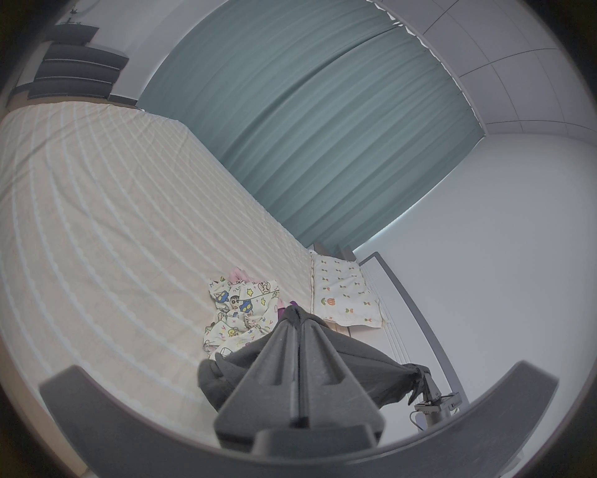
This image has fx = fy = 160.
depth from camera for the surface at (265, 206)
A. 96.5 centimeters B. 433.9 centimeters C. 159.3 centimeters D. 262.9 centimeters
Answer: C
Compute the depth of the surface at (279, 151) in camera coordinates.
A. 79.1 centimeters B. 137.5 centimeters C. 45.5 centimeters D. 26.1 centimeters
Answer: B
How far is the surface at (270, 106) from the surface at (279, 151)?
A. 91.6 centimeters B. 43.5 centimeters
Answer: B
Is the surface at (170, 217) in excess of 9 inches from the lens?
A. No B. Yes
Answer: B
